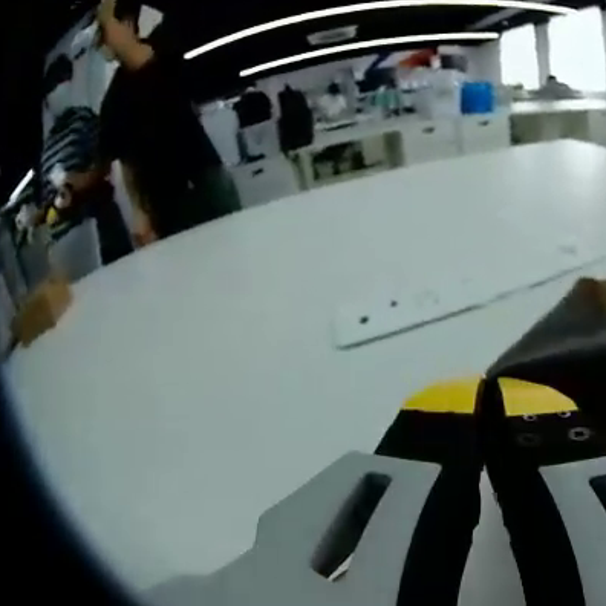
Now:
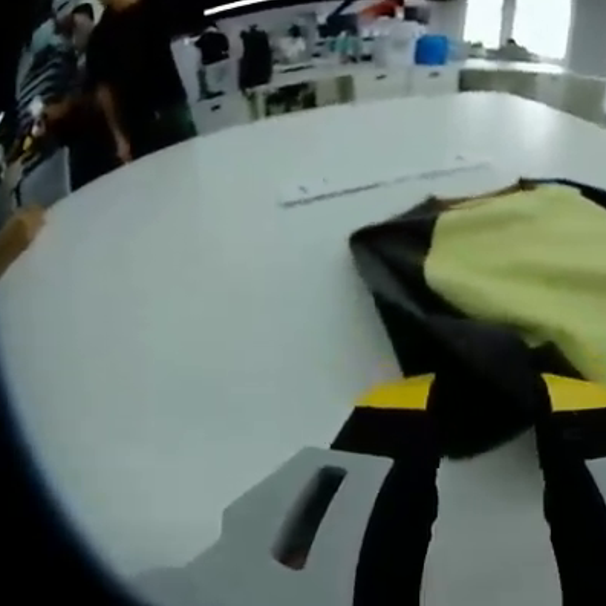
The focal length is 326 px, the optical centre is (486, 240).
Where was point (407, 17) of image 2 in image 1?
[444, 66]
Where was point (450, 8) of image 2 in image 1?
[485, 52]
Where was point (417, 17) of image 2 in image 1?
[453, 65]
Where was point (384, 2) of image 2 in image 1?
[419, 52]
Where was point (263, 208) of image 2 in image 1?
[310, 349]
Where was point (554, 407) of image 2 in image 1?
on the gripper
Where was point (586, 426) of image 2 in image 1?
on the gripper
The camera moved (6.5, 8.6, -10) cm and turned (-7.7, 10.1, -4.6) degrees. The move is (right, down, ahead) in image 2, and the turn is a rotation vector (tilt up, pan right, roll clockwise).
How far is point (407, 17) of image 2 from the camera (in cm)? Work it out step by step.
Match in image 1: (444, 66)
Lens distortion: too large to triangulate
Estimated depth ≈ 416.6 cm
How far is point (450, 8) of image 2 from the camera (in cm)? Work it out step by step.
Match in image 1: (485, 52)
Lens distortion: too large to triangulate
Estimated depth ≈ 523.8 cm
